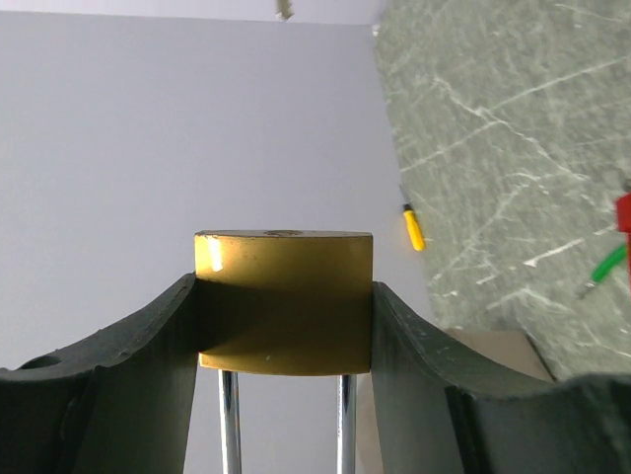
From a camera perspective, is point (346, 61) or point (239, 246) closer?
point (239, 246)

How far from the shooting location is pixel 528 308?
557 millimetres

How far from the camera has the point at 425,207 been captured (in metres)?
0.804

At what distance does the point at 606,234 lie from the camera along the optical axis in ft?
1.438

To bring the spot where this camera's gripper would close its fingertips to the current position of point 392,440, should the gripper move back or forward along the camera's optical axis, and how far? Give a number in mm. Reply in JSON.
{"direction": "back", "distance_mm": 49}

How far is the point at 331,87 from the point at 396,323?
890 millimetres

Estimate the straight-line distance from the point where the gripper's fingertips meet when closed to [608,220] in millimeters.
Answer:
422

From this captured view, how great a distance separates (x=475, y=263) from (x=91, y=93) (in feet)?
2.487

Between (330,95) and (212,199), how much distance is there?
350 millimetres

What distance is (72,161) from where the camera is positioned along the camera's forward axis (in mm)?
753

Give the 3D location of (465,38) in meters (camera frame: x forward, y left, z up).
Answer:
(0.642, -0.226, 0.299)

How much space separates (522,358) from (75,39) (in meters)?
0.959

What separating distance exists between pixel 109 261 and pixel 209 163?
25.1cm

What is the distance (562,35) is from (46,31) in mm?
894

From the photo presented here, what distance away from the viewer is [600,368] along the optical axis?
0.457 metres

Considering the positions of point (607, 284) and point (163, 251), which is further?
point (163, 251)

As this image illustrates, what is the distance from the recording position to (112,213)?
0.739 m

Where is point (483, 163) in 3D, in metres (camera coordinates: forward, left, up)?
(0.625, -0.246, 0.107)

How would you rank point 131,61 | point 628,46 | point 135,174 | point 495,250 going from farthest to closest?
point 131,61, point 135,174, point 495,250, point 628,46

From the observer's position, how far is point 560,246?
497 mm

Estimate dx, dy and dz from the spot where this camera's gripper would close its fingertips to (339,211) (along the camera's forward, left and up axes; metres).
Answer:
(0.685, -0.055, 0.067)

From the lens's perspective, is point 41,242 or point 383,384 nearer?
point 383,384

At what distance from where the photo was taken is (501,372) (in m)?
0.075

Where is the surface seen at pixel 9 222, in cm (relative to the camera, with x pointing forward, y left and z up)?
(69.8, 51.2, 2.4)

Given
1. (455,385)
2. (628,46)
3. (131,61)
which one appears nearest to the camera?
(455,385)

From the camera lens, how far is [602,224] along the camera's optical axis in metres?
0.443

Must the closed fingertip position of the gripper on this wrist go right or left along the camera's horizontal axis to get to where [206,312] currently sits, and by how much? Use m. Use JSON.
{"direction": "left", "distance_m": 0.026}
